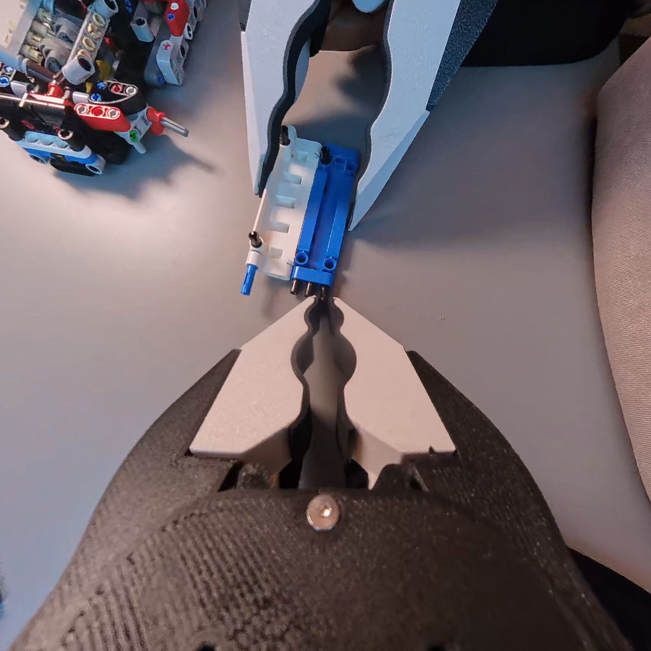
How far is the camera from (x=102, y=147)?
15.3 centimetres

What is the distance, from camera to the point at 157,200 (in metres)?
0.16

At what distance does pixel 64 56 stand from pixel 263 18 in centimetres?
11.3

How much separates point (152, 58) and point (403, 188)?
0.570ft

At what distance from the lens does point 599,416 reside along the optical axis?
0.497 ft

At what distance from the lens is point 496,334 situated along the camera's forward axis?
158mm

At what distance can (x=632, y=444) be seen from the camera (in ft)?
0.48

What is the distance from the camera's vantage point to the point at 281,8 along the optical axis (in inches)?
4.29

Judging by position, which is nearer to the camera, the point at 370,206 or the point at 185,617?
the point at 185,617

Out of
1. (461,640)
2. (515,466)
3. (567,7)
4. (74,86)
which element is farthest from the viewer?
(567,7)

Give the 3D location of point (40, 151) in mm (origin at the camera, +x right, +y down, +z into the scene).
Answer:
(-158, -97, 151)

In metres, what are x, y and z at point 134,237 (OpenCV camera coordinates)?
(-0.112, -0.052, 0.159)

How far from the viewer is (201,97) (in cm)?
17.8

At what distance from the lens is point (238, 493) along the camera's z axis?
53 mm

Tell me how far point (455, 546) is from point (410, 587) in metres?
0.01

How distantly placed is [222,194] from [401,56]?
0.371 feet

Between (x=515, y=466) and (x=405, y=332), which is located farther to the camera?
(x=405, y=332)

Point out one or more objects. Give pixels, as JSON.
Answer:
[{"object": "small black end pin", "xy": [321, 293]}]
